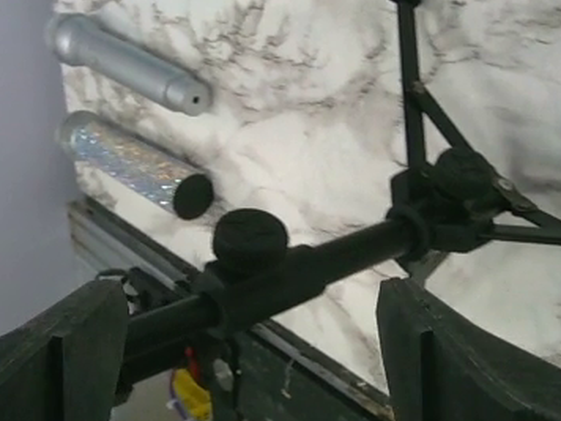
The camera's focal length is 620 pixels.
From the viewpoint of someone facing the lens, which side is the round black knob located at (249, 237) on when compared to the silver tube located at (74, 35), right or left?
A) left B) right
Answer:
A
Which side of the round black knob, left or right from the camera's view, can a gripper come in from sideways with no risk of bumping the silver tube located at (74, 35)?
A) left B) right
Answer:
B
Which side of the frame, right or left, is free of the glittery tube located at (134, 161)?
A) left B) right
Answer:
B
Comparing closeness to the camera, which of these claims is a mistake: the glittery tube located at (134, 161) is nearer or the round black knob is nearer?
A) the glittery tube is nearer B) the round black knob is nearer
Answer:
A
